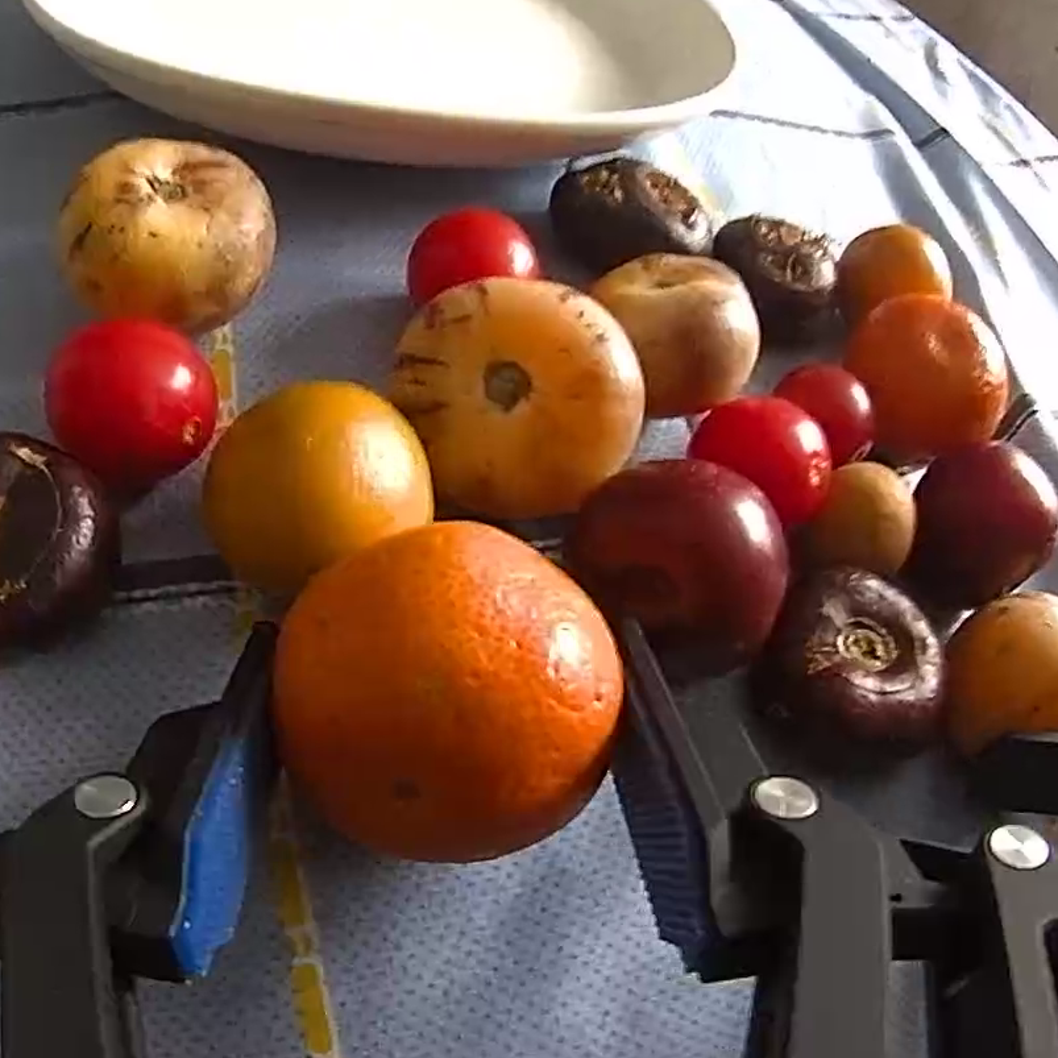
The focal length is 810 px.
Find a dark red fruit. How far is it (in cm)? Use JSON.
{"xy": [680, 565], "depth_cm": 12.5}
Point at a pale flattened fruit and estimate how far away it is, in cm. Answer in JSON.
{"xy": [518, 397], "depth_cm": 14.1}
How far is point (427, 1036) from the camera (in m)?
0.097
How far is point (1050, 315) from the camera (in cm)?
26.4
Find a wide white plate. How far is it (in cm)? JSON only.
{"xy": [377, 12], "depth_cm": 27.4}
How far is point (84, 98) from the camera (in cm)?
22.0
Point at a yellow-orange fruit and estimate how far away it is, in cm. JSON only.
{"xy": [318, 482], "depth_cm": 11.9}
